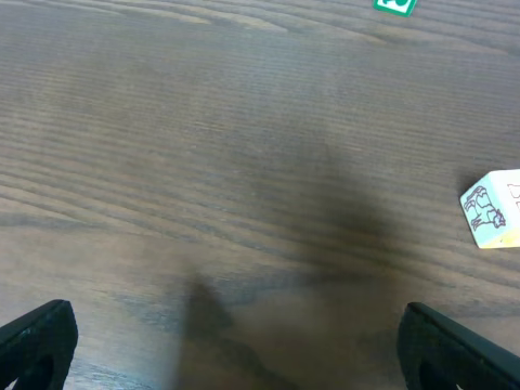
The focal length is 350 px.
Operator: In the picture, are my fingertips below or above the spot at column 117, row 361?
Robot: Above
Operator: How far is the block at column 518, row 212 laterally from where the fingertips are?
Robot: 13.4 cm right
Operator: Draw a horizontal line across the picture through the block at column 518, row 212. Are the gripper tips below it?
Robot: Yes
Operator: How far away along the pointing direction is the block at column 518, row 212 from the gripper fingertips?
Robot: Around 7.1 cm
